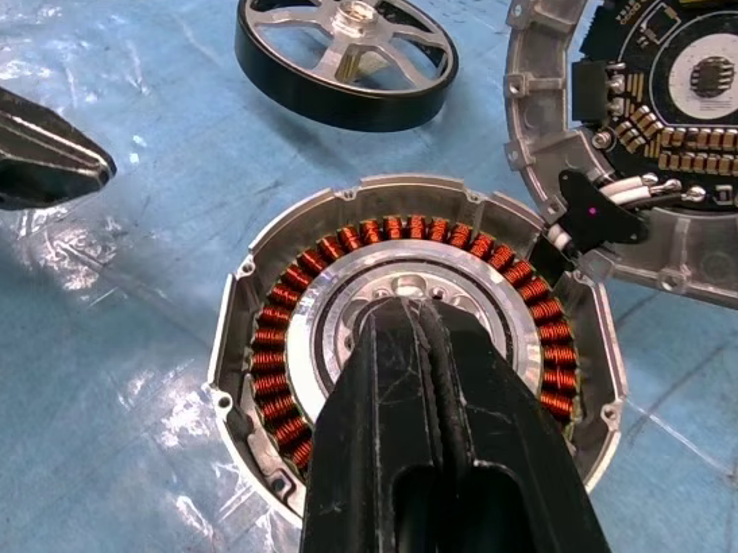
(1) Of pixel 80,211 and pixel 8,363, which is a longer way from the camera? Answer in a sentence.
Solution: Pixel 80,211 is further away.
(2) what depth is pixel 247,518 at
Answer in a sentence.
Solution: I'd say 13.4 centimetres.
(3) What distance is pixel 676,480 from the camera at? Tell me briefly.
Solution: 13.8 centimetres, roughly.
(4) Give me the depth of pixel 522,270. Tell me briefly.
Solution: 13.9 centimetres from the camera.
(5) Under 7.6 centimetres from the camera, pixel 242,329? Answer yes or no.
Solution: No.
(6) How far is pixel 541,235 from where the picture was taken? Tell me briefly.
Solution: Close to 13.8 centimetres.
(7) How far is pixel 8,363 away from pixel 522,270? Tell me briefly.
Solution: Estimated: 15.0 centimetres.
